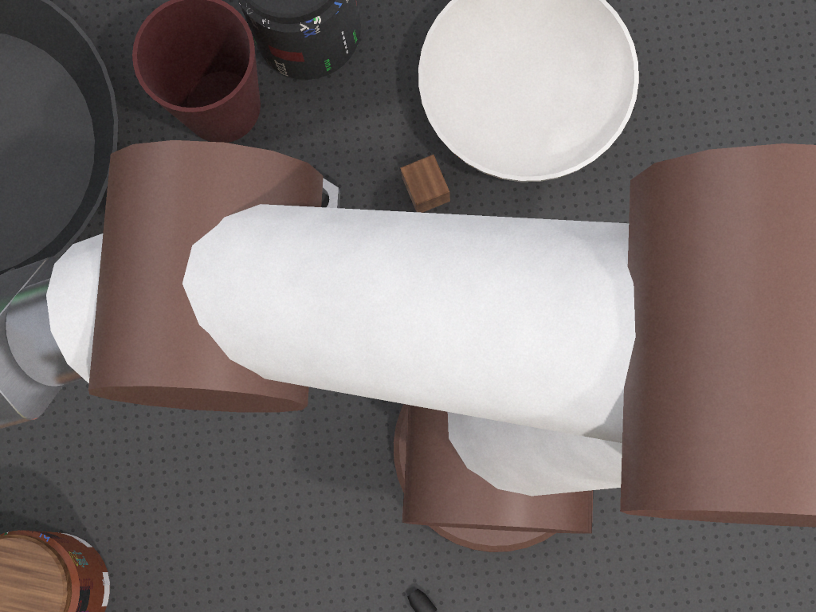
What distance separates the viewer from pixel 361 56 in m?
1.058

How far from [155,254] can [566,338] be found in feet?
0.762

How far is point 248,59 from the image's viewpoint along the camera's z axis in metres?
1.000

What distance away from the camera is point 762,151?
0.453 meters

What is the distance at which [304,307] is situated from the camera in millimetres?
598

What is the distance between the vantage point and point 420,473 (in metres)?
0.786

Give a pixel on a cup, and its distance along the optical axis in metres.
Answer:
(200, 67), 1.043 metres

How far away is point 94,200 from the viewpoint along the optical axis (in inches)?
39.68

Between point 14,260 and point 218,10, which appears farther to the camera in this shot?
point 14,260

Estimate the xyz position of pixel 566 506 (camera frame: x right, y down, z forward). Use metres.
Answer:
(0.085, 0.107, 0.771)

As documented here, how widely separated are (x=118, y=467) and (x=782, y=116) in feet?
1.748

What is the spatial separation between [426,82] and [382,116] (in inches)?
1.95

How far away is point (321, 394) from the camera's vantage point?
1.016 m

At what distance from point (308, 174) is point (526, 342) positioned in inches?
8.32

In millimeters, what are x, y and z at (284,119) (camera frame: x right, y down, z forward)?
(-89, -136, 1053)

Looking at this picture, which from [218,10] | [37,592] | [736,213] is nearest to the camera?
[736,213]

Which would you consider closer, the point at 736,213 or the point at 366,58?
the point at 736,213

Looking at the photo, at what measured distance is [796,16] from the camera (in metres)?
1.050
